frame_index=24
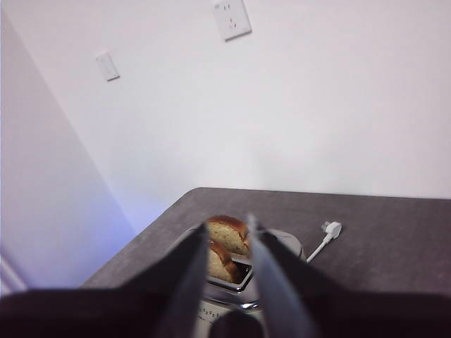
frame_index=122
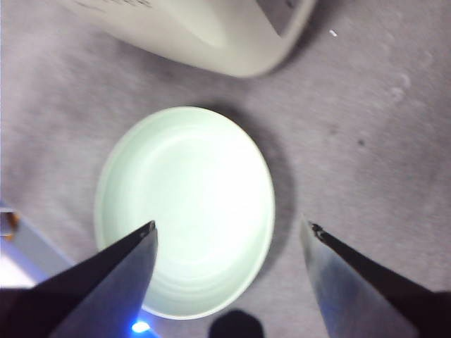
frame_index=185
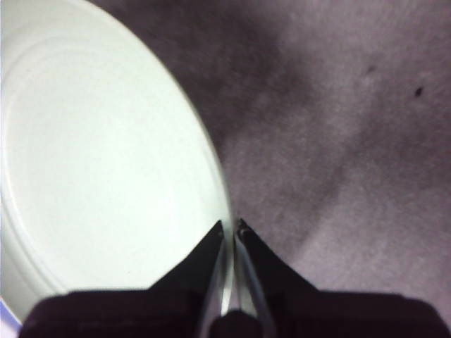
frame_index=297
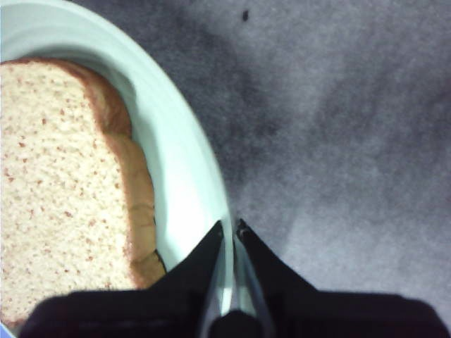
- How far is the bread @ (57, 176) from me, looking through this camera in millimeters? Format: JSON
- {"value_mm": 144}
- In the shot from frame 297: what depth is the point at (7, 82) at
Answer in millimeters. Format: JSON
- {"value_mm": 138}
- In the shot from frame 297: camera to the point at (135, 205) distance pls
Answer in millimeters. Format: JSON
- {"value_mm": 141}
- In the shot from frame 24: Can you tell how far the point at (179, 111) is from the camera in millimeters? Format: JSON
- {"value_mm": 1000}
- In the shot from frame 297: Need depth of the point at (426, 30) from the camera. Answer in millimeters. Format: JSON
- {"value_mm": 105}
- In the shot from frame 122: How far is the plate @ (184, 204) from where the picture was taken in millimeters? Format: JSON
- {"value_mm": 320}
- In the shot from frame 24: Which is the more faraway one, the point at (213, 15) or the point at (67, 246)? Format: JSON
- {"value": "point at (67, 246)"}
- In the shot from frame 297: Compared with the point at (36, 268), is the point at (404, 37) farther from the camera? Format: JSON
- {"value": false}
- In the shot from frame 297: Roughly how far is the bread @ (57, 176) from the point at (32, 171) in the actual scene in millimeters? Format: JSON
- {"value_mm": 14}
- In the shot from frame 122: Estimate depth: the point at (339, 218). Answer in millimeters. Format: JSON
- {"value_mm": 260}
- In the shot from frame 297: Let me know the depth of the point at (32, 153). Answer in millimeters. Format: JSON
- {"value_mm": 145}
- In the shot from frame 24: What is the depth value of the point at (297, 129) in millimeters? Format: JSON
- {"value_mm": 823}
